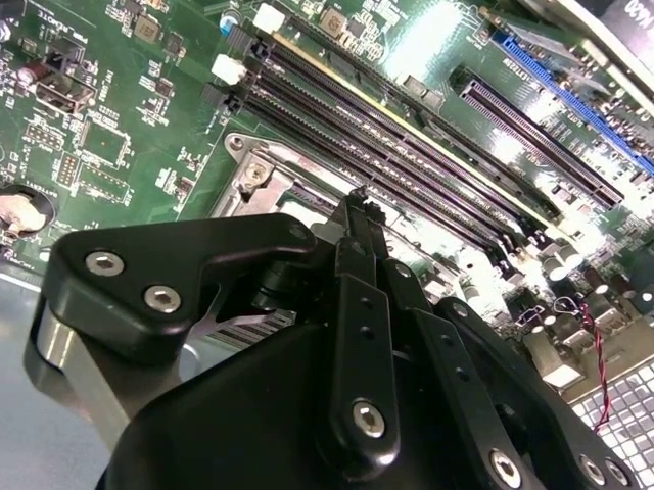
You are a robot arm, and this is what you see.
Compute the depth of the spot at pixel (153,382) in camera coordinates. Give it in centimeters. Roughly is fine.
7 cm

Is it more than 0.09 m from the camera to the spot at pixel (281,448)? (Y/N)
N

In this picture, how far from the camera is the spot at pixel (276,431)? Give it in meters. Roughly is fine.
0.06 m

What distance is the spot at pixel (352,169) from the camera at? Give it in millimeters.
165 mm

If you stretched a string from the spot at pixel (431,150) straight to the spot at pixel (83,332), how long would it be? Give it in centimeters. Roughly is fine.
13 cm

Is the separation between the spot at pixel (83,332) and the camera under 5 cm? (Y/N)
N

